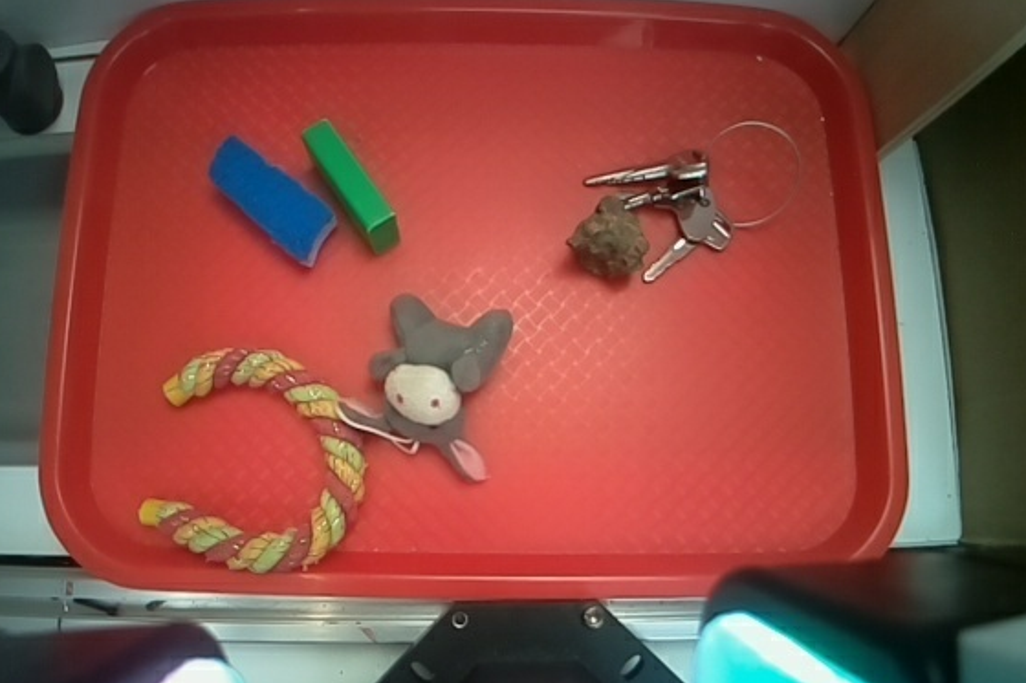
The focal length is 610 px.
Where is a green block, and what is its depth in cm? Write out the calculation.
Position in the image: (349, 184)
Opposite edges: (312, 125), (393, 247)
Size in pixels = √((393 - 312)² + (247 - 125)²) = 146 px
Actual size ≈ 6.8 cm
Depth = focal length · actual size / size in pixels = 610 · 6.8 / 146 = 28.4 cm
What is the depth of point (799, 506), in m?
0.295
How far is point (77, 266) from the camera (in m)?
0.289
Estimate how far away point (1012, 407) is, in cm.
27.3
